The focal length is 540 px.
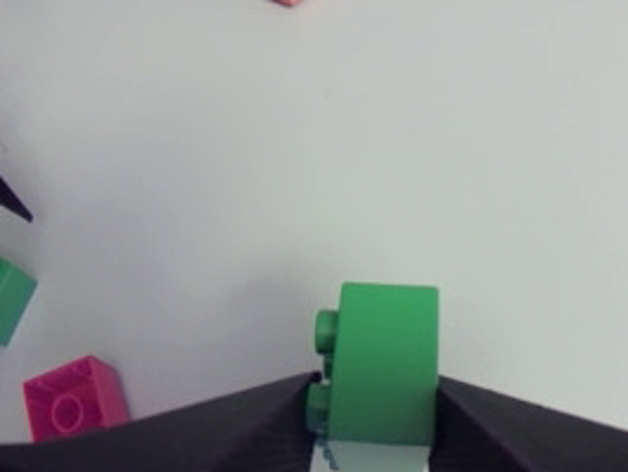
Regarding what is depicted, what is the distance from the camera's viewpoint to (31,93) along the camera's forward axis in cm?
26.9

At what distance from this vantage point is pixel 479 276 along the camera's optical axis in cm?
18.6

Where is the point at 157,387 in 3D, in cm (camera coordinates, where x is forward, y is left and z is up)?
(18.4, 5.7, -5.4)

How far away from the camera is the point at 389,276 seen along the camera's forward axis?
0.191 m

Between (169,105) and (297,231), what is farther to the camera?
(169,105)

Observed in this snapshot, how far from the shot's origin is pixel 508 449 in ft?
0.200

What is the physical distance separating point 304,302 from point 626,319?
0.118 meters

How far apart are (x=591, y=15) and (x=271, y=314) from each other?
0.731 ft

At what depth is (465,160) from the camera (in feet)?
0.688

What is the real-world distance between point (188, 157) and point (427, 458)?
166 mm

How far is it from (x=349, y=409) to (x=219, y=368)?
0.090m

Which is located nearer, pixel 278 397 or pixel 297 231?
pixel 278 397

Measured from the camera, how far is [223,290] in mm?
198

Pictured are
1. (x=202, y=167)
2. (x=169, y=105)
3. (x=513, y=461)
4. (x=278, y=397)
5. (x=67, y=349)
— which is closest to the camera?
(x=513, y=461)

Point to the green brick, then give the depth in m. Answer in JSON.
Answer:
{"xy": [387, 378], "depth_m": 0.107}

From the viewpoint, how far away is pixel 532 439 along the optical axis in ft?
0.209

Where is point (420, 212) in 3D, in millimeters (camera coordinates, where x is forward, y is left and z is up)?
(201, -40, 9)

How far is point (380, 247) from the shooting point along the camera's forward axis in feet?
0.646
